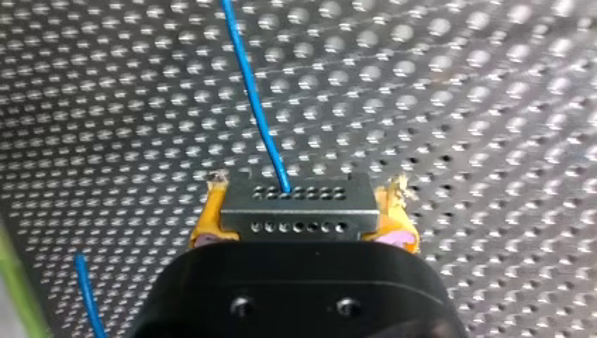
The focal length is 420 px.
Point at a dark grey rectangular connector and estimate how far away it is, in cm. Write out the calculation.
Location: (328, 210)
Endpoints: (221, 211), (376, 206)
Apparent size = √((376 − 221)² + (211 − 206)²) = 155 px
Real size ≈ 4.4 cm
Depth = focal length × real size / apparent size = 420 × 4.4 / 155 = 11.9 cm
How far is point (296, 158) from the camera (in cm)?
29.3
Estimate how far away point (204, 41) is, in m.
0.281
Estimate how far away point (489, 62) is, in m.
0.230
